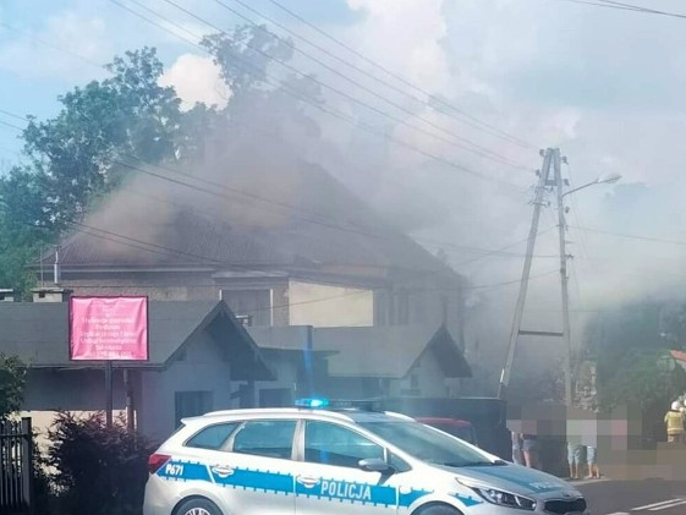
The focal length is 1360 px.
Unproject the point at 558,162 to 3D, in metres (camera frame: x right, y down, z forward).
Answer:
(6.25, -2.77, 39.41)

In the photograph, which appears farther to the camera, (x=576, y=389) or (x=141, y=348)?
(x=576, y=389)

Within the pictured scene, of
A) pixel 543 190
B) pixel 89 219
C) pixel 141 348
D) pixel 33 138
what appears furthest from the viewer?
pixel 33 138

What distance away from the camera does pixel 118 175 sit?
62.4 meters

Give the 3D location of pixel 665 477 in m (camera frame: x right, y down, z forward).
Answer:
(5.99, 4.08, 25.05)

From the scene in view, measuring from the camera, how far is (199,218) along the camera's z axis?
49.0 metres

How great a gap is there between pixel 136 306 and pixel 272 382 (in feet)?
39.5

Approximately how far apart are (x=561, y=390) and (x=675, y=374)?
6325 mm

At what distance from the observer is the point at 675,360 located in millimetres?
39632

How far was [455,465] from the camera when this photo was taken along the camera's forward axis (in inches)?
508

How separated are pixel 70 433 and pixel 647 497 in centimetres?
961

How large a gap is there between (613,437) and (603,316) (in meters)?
17.8

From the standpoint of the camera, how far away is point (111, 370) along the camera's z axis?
25.3 meters

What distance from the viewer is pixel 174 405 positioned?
28.8m

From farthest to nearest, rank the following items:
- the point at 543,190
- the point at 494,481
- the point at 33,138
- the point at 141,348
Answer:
the point at 33,138 → the point at 543,190 → the point at 141,348 → the point at 494,481

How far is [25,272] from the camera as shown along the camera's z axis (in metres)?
62.7

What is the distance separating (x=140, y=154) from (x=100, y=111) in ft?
9.75

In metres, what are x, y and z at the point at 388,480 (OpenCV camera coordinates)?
(0.42, 2.09, 12.76)

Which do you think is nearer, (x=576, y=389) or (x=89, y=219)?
(x=576, y=389)

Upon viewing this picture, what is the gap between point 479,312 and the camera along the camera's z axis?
4559 centimetres

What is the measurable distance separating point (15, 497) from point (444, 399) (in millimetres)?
11685

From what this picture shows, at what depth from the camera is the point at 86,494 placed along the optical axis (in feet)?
66.6

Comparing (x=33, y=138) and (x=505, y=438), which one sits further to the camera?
(x=33, y=138)
